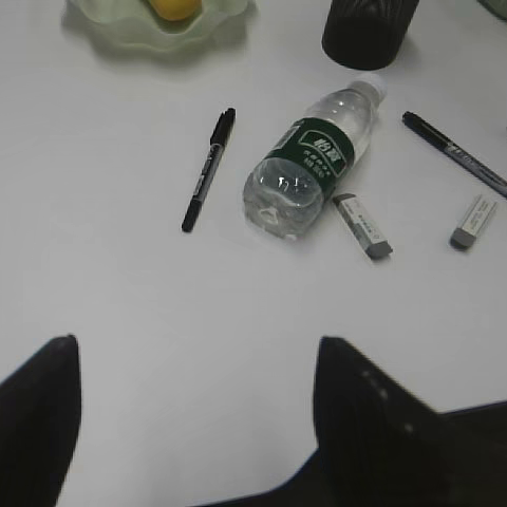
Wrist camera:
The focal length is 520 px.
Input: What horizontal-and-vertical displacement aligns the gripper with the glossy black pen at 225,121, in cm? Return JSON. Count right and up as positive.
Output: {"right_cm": 3.1, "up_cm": 0.1}
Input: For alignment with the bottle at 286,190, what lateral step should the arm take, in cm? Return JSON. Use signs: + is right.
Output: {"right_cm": 7.0}
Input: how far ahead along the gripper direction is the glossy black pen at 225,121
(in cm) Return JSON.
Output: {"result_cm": 37.0}
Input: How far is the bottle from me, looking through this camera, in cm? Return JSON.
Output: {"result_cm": 37.8}
